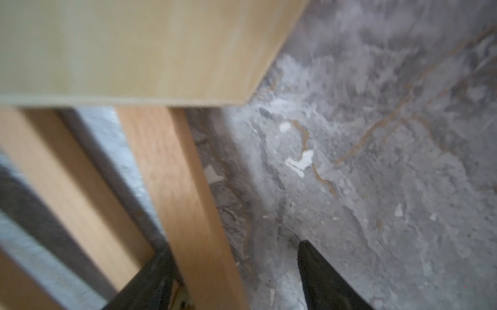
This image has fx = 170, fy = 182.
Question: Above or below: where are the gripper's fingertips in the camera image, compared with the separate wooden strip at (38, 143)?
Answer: Below.

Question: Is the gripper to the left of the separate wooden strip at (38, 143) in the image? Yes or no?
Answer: No.

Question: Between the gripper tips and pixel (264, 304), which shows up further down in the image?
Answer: Pixel (264, 304).

